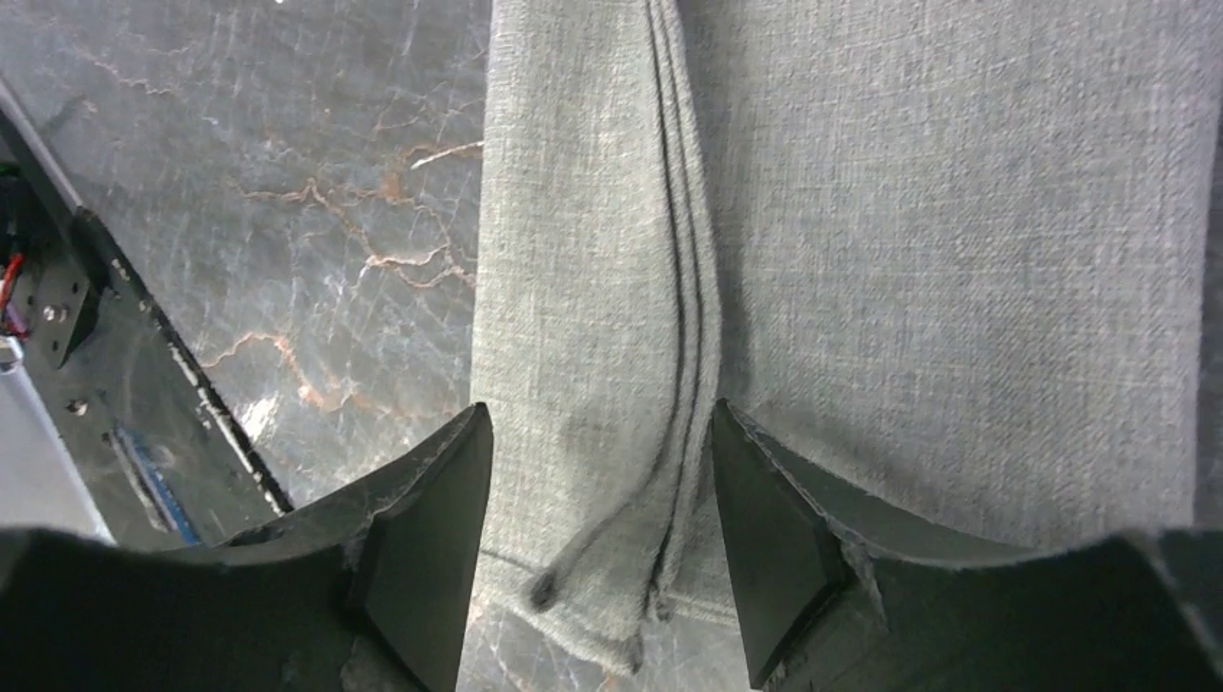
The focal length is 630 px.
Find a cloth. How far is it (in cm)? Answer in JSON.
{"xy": [847, 208], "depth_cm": 14.6}
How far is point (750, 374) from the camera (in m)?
0.16
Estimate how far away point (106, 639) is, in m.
0.04
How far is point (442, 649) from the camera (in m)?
0.10
